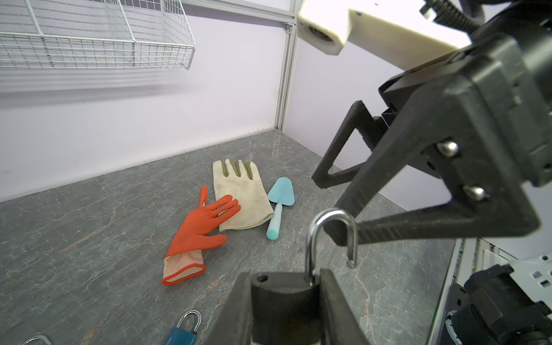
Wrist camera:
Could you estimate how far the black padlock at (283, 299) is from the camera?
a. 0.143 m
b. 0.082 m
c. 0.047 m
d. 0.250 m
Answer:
b
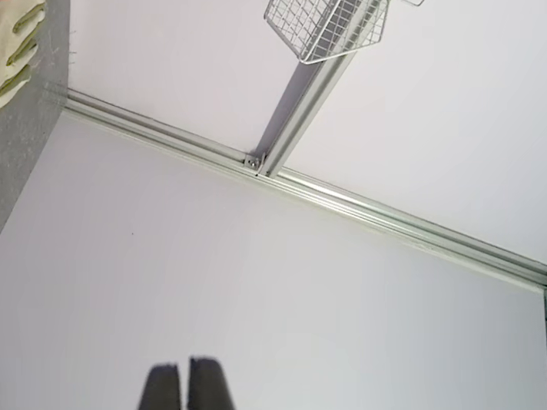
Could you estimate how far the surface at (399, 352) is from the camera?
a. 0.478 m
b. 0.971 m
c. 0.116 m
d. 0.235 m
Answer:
b
